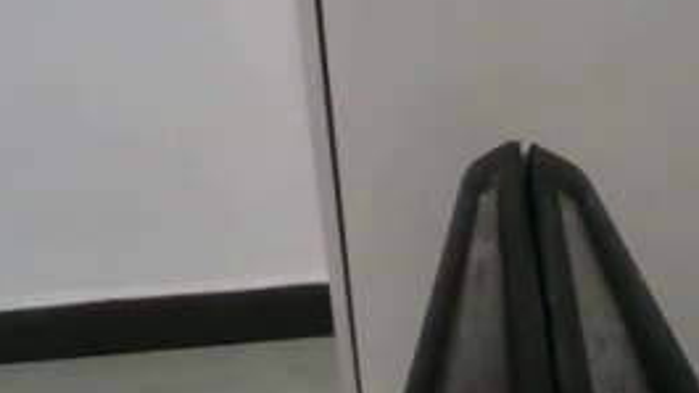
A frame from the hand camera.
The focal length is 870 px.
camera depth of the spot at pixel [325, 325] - 39.9 in.
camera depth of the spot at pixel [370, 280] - 22.2 in.
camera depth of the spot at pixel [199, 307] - 39.2 in.
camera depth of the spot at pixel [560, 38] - 18.3 in.
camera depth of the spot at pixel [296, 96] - 33.3 in.
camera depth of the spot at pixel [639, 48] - 18.5 in.
